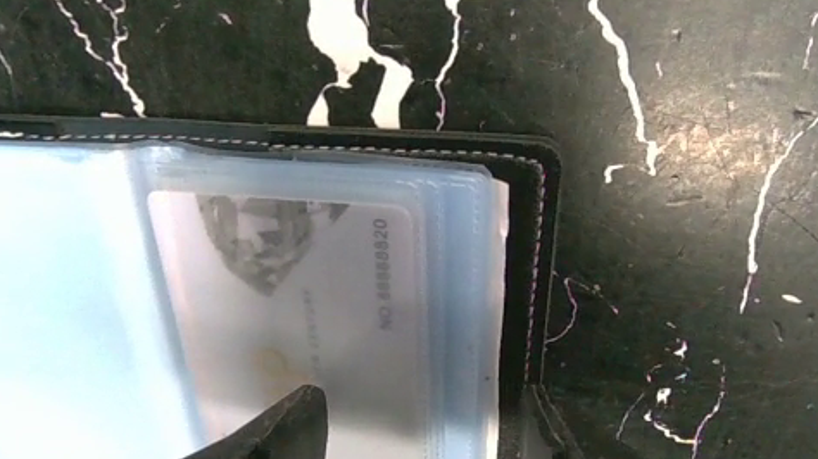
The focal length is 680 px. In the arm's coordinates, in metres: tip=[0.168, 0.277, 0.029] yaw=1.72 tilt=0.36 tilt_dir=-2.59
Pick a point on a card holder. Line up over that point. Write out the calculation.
Card holder: pixel (435, 187)
Spot straight below the gripper: (425, 384)
Gap right in the image ≈ 0.002 m
Gap up in the image ≈ 0.047 m
Image right, in the arm's axes = (cos(yaw), sin(yaw)) = (cos(1.72), sin(1.72)) = (-0.149, 0.989)
Image up, in the arm's axes = (-sin(yaw), cos(yaw)) = (-0.989, -0.149)
Move = gap right * image right + gap up * image up = 0.002 * (-0.149, 0.989) + 0.047 * (-0.989, -0.149) = (-0.047, -0.005) m
Target = tip + move = (0.168, 0.277) + (-0.047, -0.005) = (0.121, 0.272) m
Distance to move = sqrt((-0.047)^2 + (-0.005)^2) = 0.047 m
Lined up before moving (within 0.02 m)? 0.047 >= 0.02, so no
